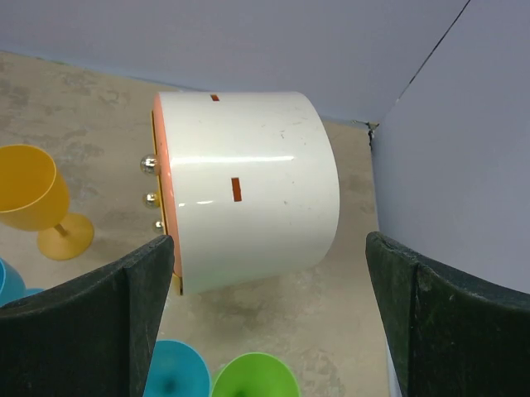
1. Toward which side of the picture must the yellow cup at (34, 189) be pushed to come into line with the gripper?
right
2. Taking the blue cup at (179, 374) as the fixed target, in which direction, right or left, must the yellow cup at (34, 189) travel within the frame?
right
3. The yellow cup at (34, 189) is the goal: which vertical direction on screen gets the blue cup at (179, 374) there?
up
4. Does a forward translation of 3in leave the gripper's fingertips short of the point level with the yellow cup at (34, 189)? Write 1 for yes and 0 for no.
1
